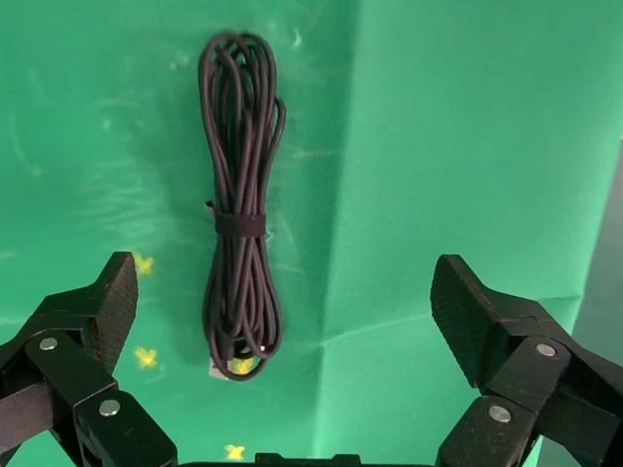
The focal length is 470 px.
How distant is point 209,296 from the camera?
271 millimetres

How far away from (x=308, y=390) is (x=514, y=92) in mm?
212

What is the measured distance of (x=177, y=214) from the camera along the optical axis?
26.6 centimetres

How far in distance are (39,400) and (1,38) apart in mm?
229

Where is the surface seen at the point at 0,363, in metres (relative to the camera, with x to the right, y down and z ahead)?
(-0.067, 0.028, 0.094)

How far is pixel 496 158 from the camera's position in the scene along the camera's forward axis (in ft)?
0.914

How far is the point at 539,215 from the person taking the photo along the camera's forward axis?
0.946 feet

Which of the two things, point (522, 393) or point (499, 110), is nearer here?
point (522, 393)

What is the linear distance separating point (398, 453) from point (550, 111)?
0.229 meters

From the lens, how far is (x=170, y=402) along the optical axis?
0.951 ft

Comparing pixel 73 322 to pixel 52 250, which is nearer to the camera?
pixel 73 322

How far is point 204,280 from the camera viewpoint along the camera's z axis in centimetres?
27.6

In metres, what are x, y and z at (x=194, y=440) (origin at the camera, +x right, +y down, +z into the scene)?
(-0.077, 0.136, 0.297)

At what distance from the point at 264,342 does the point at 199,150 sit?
4.72 inches

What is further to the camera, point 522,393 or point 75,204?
point 75,204

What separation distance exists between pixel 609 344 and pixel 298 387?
19.6 cm

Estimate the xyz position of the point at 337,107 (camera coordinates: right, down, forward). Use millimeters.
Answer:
(13, -70, 264)

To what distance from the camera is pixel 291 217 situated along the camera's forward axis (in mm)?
274

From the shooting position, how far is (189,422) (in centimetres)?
29.4

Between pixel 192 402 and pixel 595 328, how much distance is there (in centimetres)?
25.7

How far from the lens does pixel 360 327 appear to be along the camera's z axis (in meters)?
0.292
